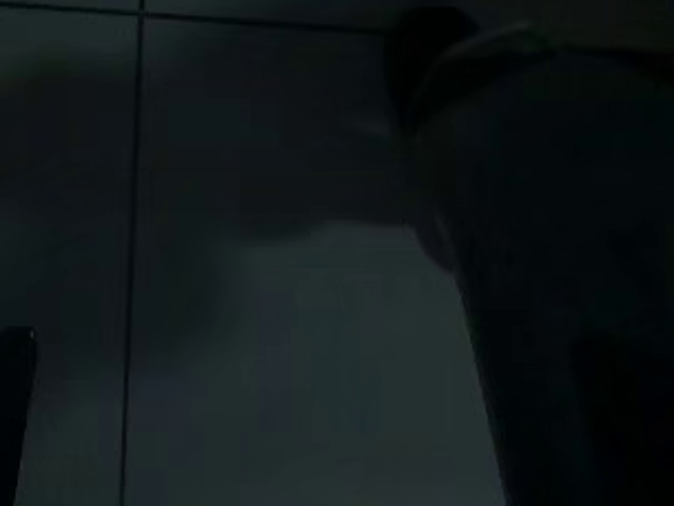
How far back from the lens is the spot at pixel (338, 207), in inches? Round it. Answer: 22 in, roughly.
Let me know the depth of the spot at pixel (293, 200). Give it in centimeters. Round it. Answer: Maybe 56 cm.
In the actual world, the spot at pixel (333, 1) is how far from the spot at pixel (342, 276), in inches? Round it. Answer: I get 7 in.
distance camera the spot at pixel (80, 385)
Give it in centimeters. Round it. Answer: 59 cm, roughly.
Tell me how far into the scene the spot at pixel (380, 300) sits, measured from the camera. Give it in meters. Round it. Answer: Roughly 0.58 m.
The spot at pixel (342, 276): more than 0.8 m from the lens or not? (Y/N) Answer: N
